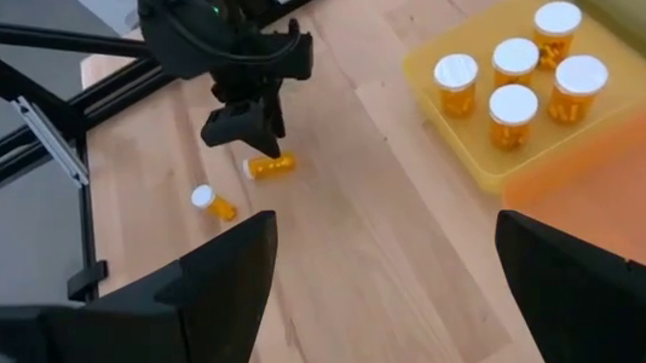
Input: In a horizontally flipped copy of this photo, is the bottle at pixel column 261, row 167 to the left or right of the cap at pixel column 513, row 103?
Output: right
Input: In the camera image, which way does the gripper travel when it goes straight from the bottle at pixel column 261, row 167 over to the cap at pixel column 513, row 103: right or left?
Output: right
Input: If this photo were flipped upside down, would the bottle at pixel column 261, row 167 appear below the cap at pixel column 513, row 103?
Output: no
